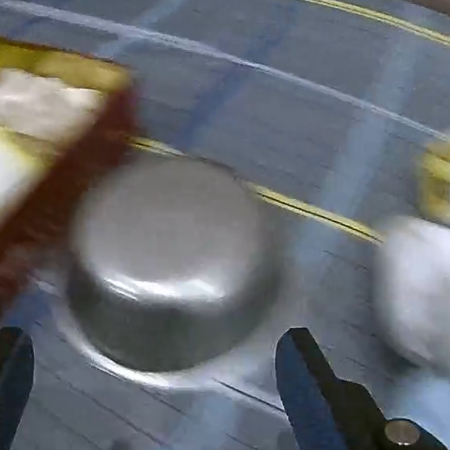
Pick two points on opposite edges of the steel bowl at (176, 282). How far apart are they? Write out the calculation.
Real size ≈ 11.0 cm
Opposite edges: (167, 386), (184, 157)
Size in pixels = sqrt((184 - 167)^2 + (386 - 157)^2) = 230 px
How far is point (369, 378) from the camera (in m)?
0.201
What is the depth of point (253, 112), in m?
0.318
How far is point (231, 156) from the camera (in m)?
0.296
